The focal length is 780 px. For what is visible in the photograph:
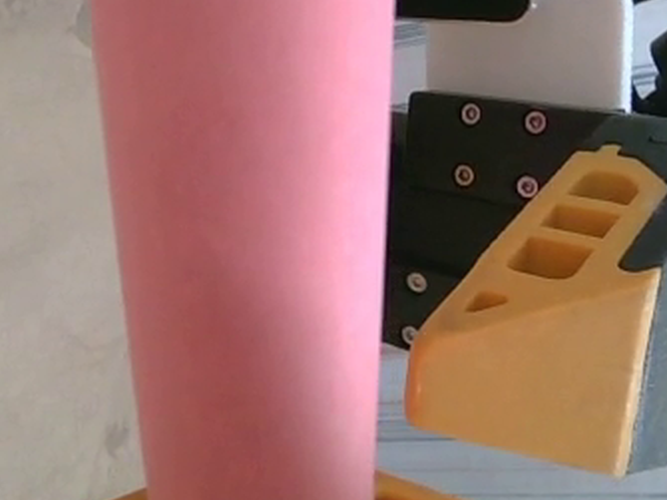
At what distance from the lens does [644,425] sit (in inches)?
5.02

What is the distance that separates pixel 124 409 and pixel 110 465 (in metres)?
0.031

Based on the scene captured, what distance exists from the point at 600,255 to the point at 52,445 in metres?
0.291

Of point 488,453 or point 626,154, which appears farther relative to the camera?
point 488,453

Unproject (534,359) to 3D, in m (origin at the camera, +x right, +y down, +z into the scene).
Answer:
(0.029, 0.016, 0.118)

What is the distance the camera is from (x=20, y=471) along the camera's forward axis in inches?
12.67

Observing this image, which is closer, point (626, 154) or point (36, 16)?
point (626, 154)

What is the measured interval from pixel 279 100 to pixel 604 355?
0.088 meters

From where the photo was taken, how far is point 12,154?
33.5cm

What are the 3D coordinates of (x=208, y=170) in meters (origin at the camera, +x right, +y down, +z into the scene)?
(-0.007, -0.005, 0.046)

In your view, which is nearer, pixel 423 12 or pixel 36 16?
pixel 423 12

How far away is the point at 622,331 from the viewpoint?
0.386ft

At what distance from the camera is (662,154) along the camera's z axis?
0.151 m

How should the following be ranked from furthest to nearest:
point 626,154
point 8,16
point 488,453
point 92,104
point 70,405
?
1. point 488,453
2. point 92,104
3. point 70,405
4. point 8,16
5. point 626,154

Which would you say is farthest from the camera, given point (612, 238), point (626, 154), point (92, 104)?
point (92, 104)

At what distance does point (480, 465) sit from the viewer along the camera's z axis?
801 mm

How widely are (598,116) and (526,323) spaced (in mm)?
78

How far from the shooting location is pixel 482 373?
11.8 cm

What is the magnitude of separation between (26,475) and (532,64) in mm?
266

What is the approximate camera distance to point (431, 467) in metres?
0.826

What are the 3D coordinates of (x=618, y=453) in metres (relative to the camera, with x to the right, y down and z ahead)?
(0.043, 0.031, 0.124)

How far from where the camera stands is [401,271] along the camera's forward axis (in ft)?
0.672
